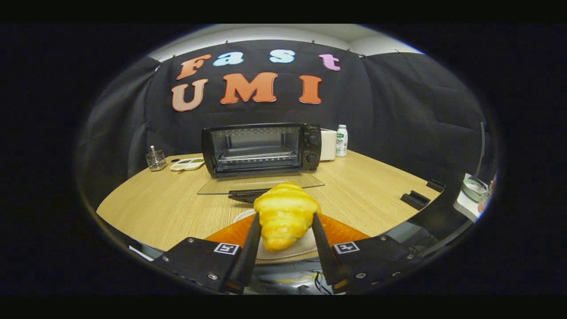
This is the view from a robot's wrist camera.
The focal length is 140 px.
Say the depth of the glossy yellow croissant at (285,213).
5 inches
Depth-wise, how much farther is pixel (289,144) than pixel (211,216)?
12 inches
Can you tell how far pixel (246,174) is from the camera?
17 inches
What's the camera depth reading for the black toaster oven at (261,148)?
22 inches
